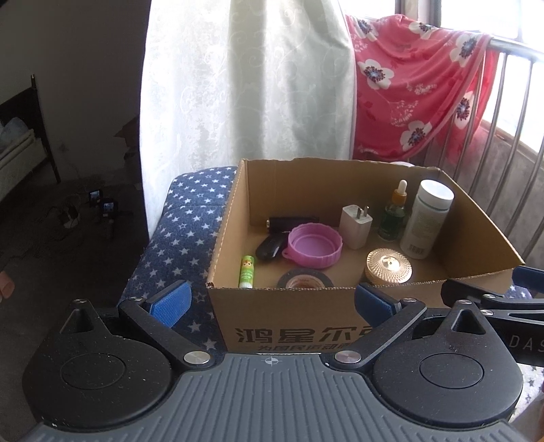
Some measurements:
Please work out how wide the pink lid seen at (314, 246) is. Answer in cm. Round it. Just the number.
7
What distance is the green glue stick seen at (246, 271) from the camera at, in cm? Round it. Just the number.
30
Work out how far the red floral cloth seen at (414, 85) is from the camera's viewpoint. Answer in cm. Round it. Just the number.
105
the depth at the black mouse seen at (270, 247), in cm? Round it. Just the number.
34
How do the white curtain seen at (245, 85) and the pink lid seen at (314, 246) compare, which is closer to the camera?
pink lid
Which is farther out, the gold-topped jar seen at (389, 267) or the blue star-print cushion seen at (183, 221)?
blue star-print cushion
